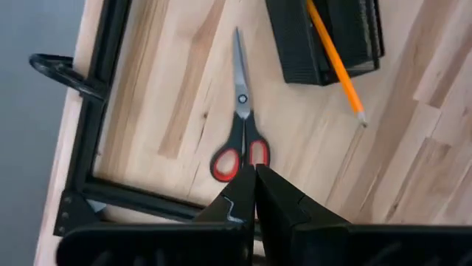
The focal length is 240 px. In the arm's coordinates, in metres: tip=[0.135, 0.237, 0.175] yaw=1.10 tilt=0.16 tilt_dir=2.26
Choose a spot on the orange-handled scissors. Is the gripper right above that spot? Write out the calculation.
Orange-handled scissors: at (243, 128)
Going straight down, the gripper lands at: (237, 119)
Error right in the picture ≈ 0.007 m
Error up in the picture ≈ -0.012 m
Picture right, in the arm's axes = (cos(yaw), sin(yaw)) = (cos(1.10), sin(1.10)) = (0.454, 0.891)
Picture up, in the arm's axes = (-sin(yaw), cos(yaw)) = (-0.891, 0.454)
Move = error right * picture right + error up * picture up = 0.007 * (0.454, 0.891) + (-0.012) * (-0.891, 0.454) = (0.014, 0.001) m
Goal = tip + move = (0.135, 0.237) + (0.014, 0.001) = (0.149, 0.238) m
Distance to move = sqrt(0.014^2 + 0.001^2) = 0.014 m
Lined up (within 0.02 m)? 0.014 < 0.02, so yes
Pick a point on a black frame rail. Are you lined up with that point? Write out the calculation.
Black frame rail: at (110, 53)
Going straight down, the gripper lands at: (237, 119)
Error right in the picture ≈ -0.132 m
Error up in the picture ≈ 0.075 m
Picture right, in the arm's axes = (cos(yaw), sin(yaw)) = (cos(1.10), sin(1.10)) = (0.454, 0.891)
Picture up, in the arm's axes = (-sin(yaw), cos(yaw)) = (-0.891, 0.454)
Move = error right * picture right + error up * picture up = -0.132 * (0.454, 0.891) + 0.075 * (-0.891, 0.454) = (-0.127, -0.084) m
Goal = tip + move = (0.135, 0.237) + (-0.127, -0.084) = (0.008, 0.153) m
Distance to move = sqrt((-0.127)^2 + (-0.084)^2) = 0.152 m
Lined up (within 0.02 m)? 0.152 >= 0.02, so no
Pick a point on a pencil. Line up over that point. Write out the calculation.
Pencil: at (335, 67)
Going straight down, the gripper lands at: (237, 119)
Error right in the picture ≈ 0.083 m
Error up in the picture ≈ 0.056 m
Picture right, in the arm's axes = (cos(yaw), sin(yaw)) = (cos(1.10), sin(1.10)) = (0.454, 0.891)
Picture up, in the arm's axes = (-sin(yaw), cos(yaw)) = (-0.891, 0.454)
Move = error right * picture right + error up * picture up = 0.083 * (0.454, 0.891) + 0.056 * (-0.891, 0.454) = (-0.012, 0.099) m
Goal = tip + move = (0.135, 0.237) + (-0.012, 0.099) = (0.123, 0.336) m
Distance to move = sqrt((-0.012)^2 + 0.099^2) = 0.100 m
Lined up before the move (within 0.02 m)? 0.100 >= 0.02, so no
